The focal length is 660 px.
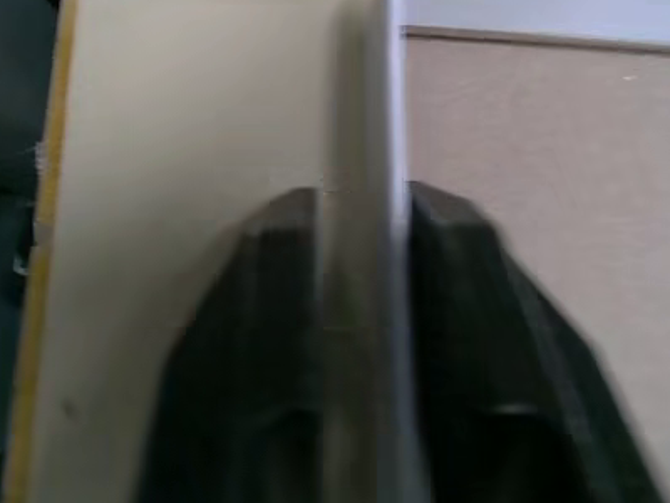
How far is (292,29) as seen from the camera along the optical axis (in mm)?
122

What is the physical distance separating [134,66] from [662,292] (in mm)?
97

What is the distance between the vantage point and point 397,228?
0.088m

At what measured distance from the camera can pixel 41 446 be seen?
93 mm

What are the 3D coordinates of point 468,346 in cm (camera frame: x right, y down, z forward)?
(1.3, 0.9, 6.7)

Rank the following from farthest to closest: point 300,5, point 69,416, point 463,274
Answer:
point 300,5 > point 69,416 > point 463,274

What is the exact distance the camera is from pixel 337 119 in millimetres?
120

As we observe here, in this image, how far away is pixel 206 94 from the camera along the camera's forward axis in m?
0.114

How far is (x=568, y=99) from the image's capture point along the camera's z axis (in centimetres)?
11.5

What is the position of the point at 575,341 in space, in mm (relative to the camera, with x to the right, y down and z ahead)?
(24, 9, 69)

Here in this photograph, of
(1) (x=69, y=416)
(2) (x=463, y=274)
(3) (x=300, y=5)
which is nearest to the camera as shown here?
(2) (x=463, y=274)

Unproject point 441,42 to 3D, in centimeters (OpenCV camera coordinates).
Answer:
(1.9, -3.7, 11.4)

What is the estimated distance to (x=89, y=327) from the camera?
0.324ft

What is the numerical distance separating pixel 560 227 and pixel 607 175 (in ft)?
0.042

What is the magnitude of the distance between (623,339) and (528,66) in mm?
49

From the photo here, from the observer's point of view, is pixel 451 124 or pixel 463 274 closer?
pixel 463 274

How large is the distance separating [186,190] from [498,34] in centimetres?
6.1

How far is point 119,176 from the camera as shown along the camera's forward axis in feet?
0.352

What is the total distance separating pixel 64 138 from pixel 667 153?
103 millimetres

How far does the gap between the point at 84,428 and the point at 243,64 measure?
0.066 meters

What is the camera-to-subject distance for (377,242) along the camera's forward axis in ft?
0.321
